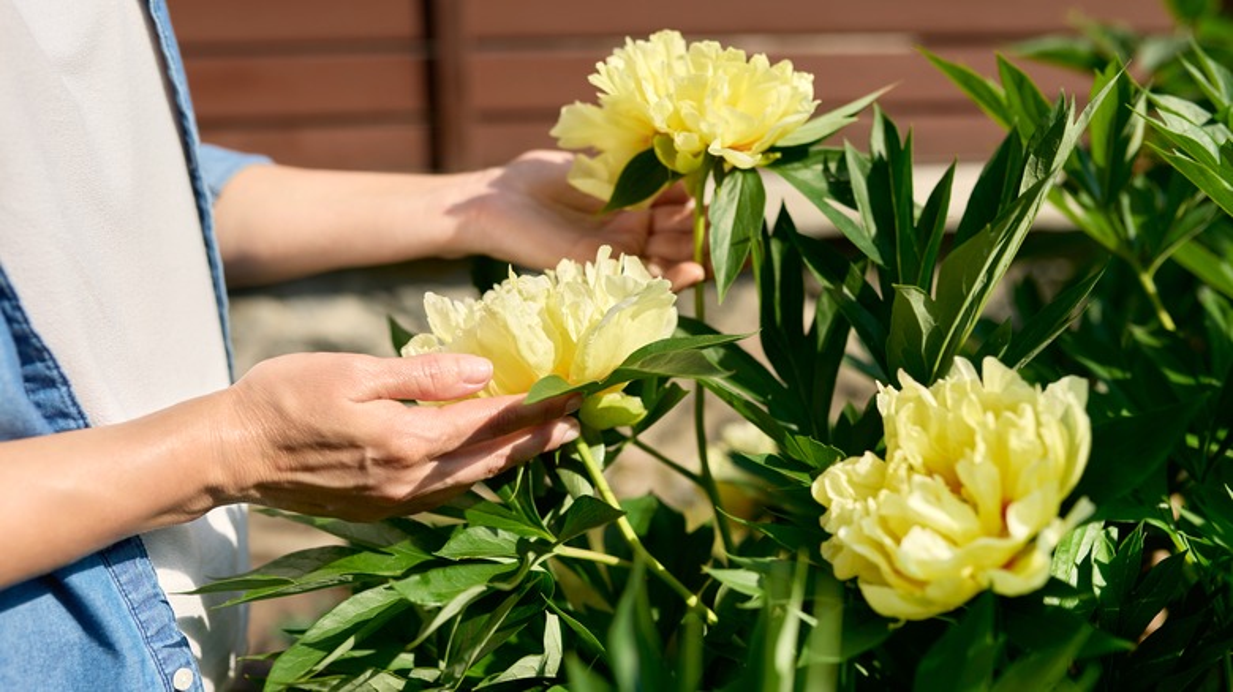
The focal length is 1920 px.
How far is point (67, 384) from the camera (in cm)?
105.3
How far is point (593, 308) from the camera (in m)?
0.975
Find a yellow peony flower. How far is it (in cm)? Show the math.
Pixel: (958, 492)
Opposite edges: (838, 577), (1085, 387)
Span in the image = sqrt((1085 - 838)^2 + (577 - 387)^2) = 312 px
Physical span: about 14.2 cm
Distance = focal length * physical span / span in the image = 1920 * 14.2 / 312 = 87.4 cm
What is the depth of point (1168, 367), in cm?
116.1
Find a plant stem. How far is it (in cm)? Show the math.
Pixel: (699, 392)
Opposite edges: (705, 168), (724, 550)
Span in the image = sqrt((724 - 705)^2 + (550 - 168)^2) = 382 px
Physical span: about 22.0 cm
Distance = focal length * physical span / span in the image = 1920 * 22.0 / 382 = 110.6 cm
